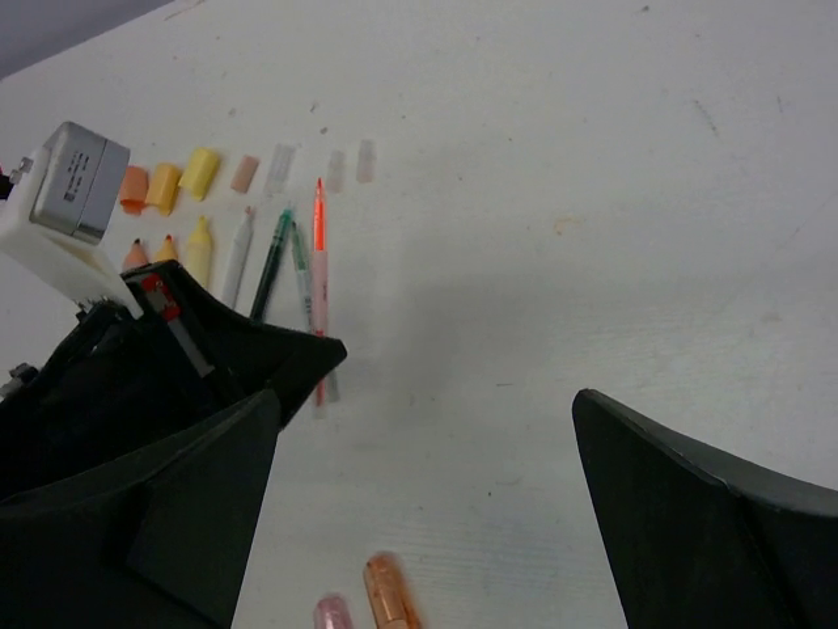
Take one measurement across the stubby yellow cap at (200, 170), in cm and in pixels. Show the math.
True size ≈ 4.4 cm
Edges: (190, 194), (211, 148)
Size in pixels = √((211 − 190)² + (194 − 148)²) = 51 px
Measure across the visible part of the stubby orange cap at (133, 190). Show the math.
True size ≈ 4.4 cm
Edges: (130, 212), (137, 167)
Size in pixels = √((137 − 130)² + (212 − 167)²) = 46 px
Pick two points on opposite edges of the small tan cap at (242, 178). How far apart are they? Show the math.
True size ≈ 3.4 cm
Edges: (236, 192), (252, 156)
Size in pixels = √((252 − 236)² + (192 − 156)²) = 39 px
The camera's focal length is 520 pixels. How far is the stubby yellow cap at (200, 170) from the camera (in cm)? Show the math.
Distance from the camera = focal length × true size ÷ size in pixels = 520 × 4.4 ÷ 51 = 44.9 cm
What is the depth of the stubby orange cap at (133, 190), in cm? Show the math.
Distance from the camera = focal length × true size ÷ size in pixels = 520 × 4.4 ÷ 46 = 49.7 cm
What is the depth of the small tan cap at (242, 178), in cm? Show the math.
Distance from the camera = focal length × true size ÷ size in pixels = 520 × 3.4 ÷ 39 = 45.3 cm
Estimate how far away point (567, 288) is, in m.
0.317
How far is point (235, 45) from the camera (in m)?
0.478
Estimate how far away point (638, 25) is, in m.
0.334
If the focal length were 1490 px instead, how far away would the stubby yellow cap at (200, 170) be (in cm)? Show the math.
Distance from the camera = focal length × true size ÷ size in pixels = 1490 × 4.4 ÷ 51 = 128.5 cm
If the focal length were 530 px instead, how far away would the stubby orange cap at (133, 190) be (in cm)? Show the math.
Distance from the camera = focal length × true size ÷ size in pixels = 530 × 4.4 ÷ 46 = 50.7 cm
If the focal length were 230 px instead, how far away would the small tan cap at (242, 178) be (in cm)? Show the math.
Distance from the camera = focal length × true size ÷ size in pixels = 230 × 3.4 ÷ 39 = 20.1 cm
